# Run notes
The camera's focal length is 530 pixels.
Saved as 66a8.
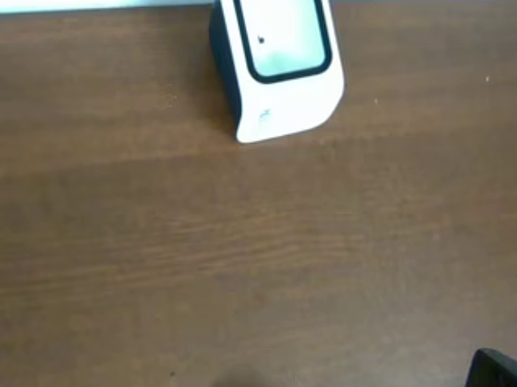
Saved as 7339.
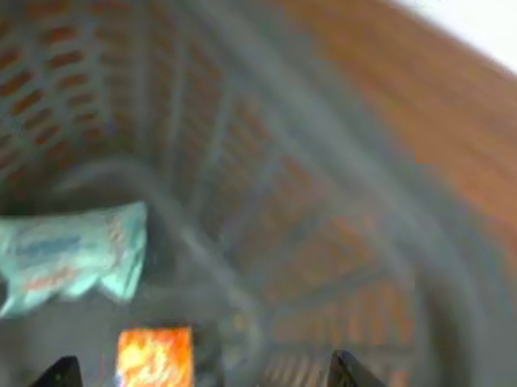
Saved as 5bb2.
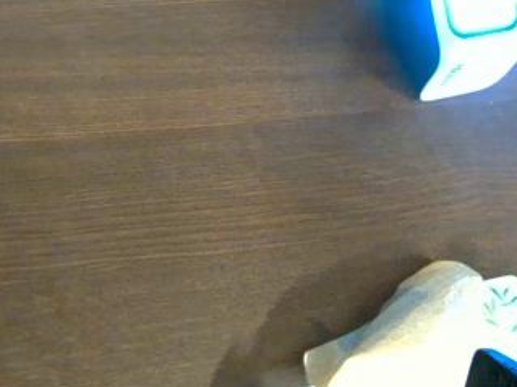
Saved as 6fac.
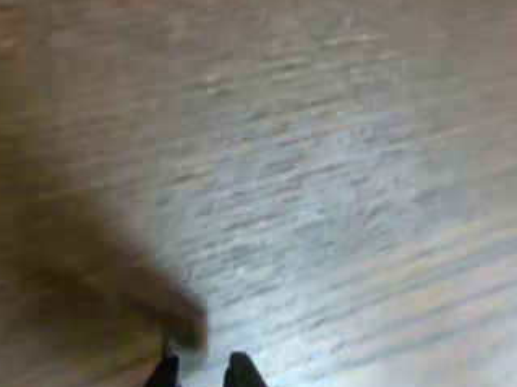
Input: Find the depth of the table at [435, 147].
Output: ~11 cm
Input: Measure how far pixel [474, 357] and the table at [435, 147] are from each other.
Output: ~7 cm
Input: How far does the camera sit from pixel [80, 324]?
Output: ~8 cm
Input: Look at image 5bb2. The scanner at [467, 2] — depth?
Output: ~44 cm
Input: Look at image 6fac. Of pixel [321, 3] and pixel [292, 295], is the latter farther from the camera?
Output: yep
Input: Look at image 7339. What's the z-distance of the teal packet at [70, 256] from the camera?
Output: ~38 cm
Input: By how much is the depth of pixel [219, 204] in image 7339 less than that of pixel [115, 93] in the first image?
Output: 10 cm
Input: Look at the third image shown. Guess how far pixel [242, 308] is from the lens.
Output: ~39 cm
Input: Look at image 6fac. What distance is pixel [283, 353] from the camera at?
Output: ~11 cm
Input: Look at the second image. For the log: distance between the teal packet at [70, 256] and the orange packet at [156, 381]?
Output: ~11 cm
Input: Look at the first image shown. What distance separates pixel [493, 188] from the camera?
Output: ~52 cm
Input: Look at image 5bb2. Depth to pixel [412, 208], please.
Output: ~45 cm
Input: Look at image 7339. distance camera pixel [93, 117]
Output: ~38 cm
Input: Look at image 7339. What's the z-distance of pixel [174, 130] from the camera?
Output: ~34 cm
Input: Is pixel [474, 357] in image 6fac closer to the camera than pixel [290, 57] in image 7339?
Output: yep
